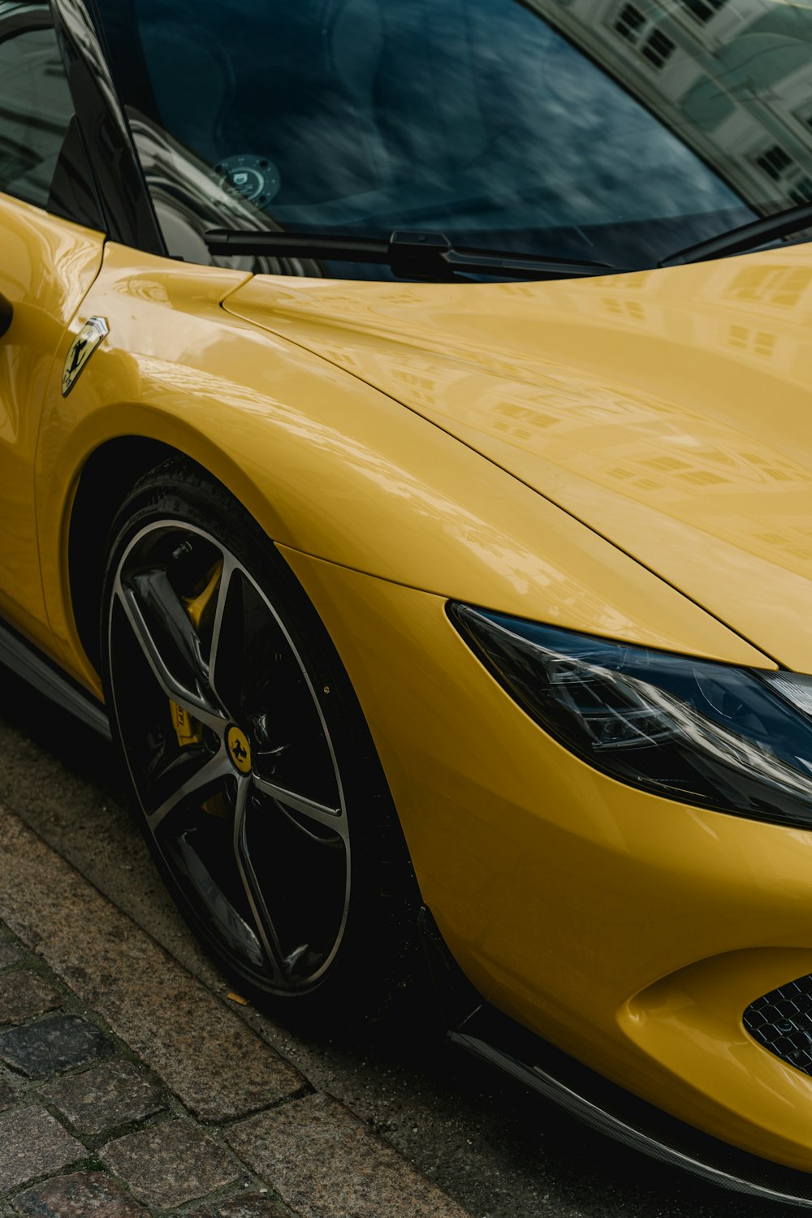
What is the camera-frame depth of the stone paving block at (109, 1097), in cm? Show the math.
Edge pixels: (40, 1091), (164, 1106)
Real size across the view ≈ 17.8 cm
Size in pixels = √((164 − 40)² + (1106 − 1091)²) = 125 px
Focal length ≈ 1310 px
Distance = focal length × real size ÷ size in pixels = 1310 × 17.8 ÷ 125 = 186.5 cm
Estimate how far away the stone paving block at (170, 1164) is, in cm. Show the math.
Edge pixels: (100, 1150), (240, 1172)
Real size across the view ≈ 19.1 cm
Size in pixels = √((240 − 100)² + (1172 − 1150)²) = 142 px
Distance = focal length × real size ÷ size in pixels = 1310 × 19.1 ÷ 142 = 176.2 cm
